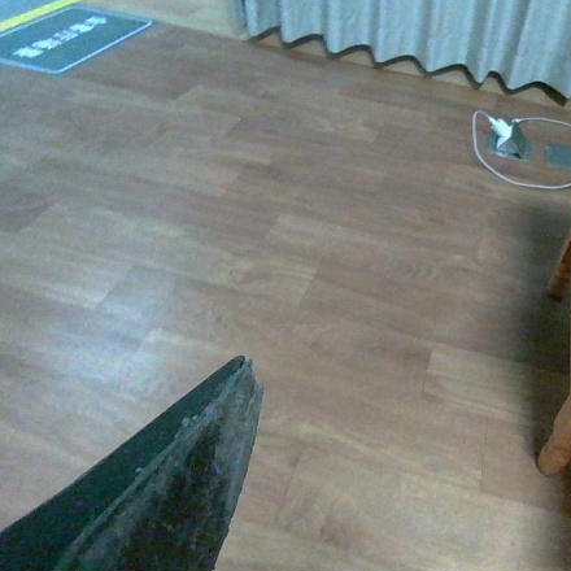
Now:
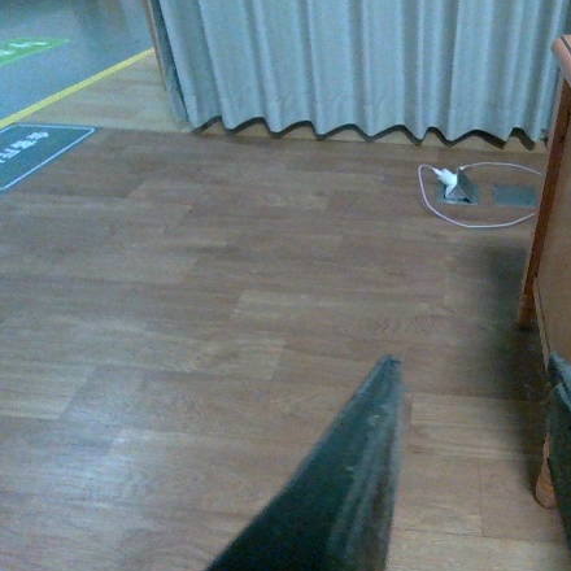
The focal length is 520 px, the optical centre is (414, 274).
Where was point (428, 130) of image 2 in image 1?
[490, 74]
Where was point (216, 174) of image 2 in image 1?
[267, 88]
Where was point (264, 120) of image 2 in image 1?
[322, 37]
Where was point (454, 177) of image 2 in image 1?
[509, 128]
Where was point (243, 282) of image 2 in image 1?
[282, 204]
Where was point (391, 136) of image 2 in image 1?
[450, 75]
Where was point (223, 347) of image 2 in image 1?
[256, 265]
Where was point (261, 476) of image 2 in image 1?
[277, 397]
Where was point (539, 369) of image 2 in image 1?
[563, 340]
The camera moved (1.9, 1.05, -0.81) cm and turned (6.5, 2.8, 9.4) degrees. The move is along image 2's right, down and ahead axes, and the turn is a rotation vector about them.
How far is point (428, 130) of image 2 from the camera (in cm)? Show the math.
Match in image 1: (490, 74)
Lens distortion: small
Without the rotation = (490, 74) rotated by (-6.5, -2.8, -9.4) degrees = (434, 132)
Shift in x = 434 - 428 = 6 px, too small to triangulate
Estimated depth ≈ 182.3 cm
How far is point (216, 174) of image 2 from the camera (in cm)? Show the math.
Match in image 1: (267, 88)
Lens distortion: small
Without the rotation = (267, 88) rotated by (-6.5, -2.8, -9.4) degrees = (221, 177)
Shift in x = 221 - 216 = 5 px, too small to triangulate
Estimated depth ≈ 152.2 cm
